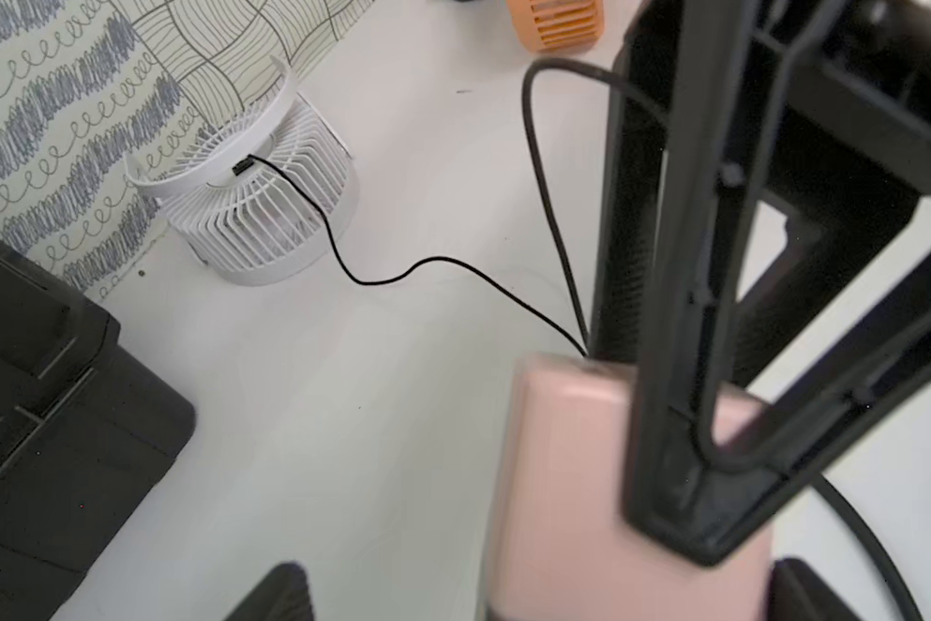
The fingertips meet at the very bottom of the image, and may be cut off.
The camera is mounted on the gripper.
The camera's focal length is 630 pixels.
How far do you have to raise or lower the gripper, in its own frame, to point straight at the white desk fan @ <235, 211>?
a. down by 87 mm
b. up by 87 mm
a.
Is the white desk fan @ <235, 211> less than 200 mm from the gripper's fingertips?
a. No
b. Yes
a.
